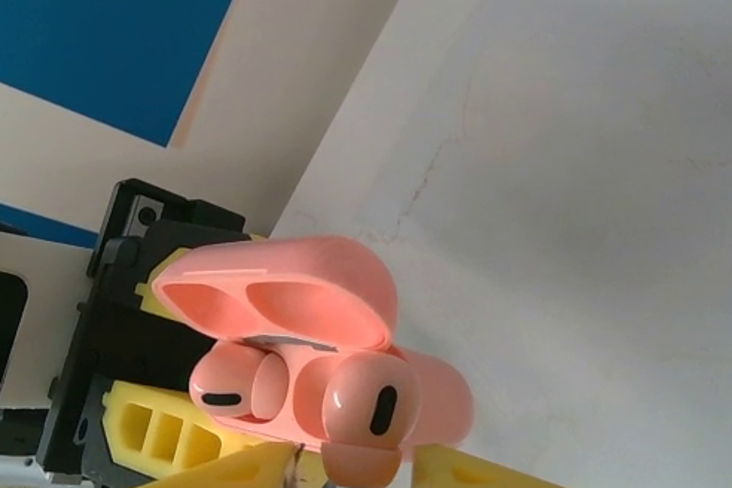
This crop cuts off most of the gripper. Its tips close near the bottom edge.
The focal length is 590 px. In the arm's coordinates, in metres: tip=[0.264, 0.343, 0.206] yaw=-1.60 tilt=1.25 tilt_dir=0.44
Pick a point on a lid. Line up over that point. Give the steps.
Lid: at (317, 290)
Going straight down, the gripper lands at: (355, 469)
Gap right in the image ≈ 0.005 m (as if seen from straight overhead; perspective puts the point's pixel left of the landing spot)
Gap up in the image ≈ 0.026 m
Image right, in the arm's axes = (cos(yaw), sin(yaw)) = (cos(-1.60), sin(-1.60)) = (-0.029, -1.000)
Image up, in the arm's axes = (-sin(yaw), cos(yaw)) = (1.000, -0.029)
Move = gap right × image right + gap up × image up = 0.005 × (-0.029, -1.000) + 0.026 × (1.000, -0.029) = (0.026, -0.006) m
Target = tip + move = (0.264, 0.343) + (0.026, -0.006) = (0.290, 0.337) m
Distance to move = √(0.026² + (-0.006)²) = 0.027 m
Lined up to begin with (within 0.02 m)? 0.027 ≥ 0.02, so no
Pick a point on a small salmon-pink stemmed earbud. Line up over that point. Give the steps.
Small salmon-pink stemmed earbud: at (238, 380)
Going straight down, the gripper lands at: (355, 469)
Gap right in the image ≈ -0.022 m
Gap up in the image ≈ 0.018 m
Image right, in the arm's axes = (cos(yaw), sin(yaw)) = (cos(-1.60), sin(-1.60)) = (-0.029, -1.000)
Image up, in the arm's axes = (-sin(yaw), cos(yaw)) = (1.000, -0.029)
Move = gap right × image right + gap up × image up = -0.022 × (-0.029, -1.000) + 0.018 × (1.000, -0.029) = (0.019, 0.021) m
Target = tip + move = (0.264, 0.343) + (0.019, 0.021) = (0.283, 0.364) m
Distance to move = √(0.019² + 0.021²) = 0.028 m
Lined up to begin with (within 0.02 m)? 0.028 ≥ 0.02, so no
